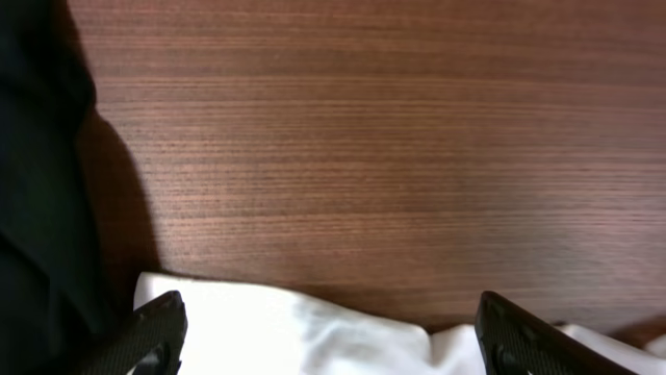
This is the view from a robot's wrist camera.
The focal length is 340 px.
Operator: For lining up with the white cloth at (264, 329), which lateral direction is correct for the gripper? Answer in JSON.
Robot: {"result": "left"}
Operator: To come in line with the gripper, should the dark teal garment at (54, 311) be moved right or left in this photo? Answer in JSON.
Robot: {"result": "right"}
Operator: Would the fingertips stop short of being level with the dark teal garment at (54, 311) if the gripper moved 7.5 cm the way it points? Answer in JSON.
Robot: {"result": false}
